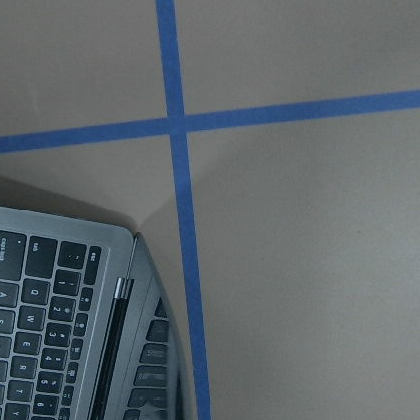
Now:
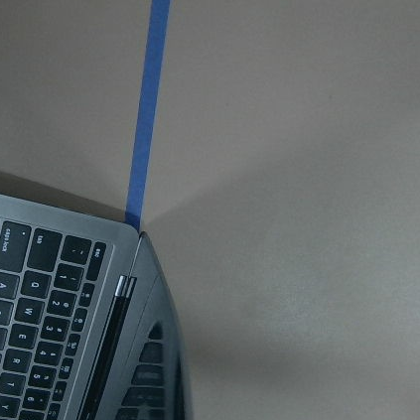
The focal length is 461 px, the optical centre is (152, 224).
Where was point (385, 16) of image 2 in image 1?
[395, 156]
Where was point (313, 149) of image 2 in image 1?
[353, 281]
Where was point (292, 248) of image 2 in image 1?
[354, 367]
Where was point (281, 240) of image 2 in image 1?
[341, 362]
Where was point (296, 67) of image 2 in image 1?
[319, 217]
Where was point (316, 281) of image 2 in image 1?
[384, 391]
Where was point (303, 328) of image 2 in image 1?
out of view
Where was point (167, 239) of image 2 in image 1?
[234, 380]
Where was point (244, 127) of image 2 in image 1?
[283, 276]
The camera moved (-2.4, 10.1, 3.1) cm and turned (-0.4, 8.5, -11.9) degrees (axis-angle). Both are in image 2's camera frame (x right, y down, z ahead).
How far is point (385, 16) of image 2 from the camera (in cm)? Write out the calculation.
Same point in image 1: (395, 156)
Lens distortion: small
With the camera's turn undone = (395, 156) rotated by (0.4, -8.5, 11.9) degrees = (322, 199)
Parallax in y = 199 - 16 = 183 px
Pixels from centre = 199 - 224 = -25 px
Depth = (focal length · move down - pixels from centre · move ahead) / parallax = (461 · 10.1 - (-25) · 3.1) / 183 = (4656.1 - (-77.5)) / 183 = 4733.6 / 183 = 25.9 cm
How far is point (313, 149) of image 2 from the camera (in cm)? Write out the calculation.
Same point in image 1: (353, 281)
Lens distortion: small
With the camera's turn undone = (353, 281) rotated by (0.4, -8.5, 11.9) degrees = (262, 306)
Parallax in y = 306 - 149 = 157 px
Pixels from centre = 306 - 224 = 82 px
Depth = (focal length · move down - pixels from centre · move ahead) / parallax = (461 · 10.1 - 82 · 3.1) / 157 = (4656.1 - 254.2) / 157 = 4401.9 / 157 = 28.0 cm
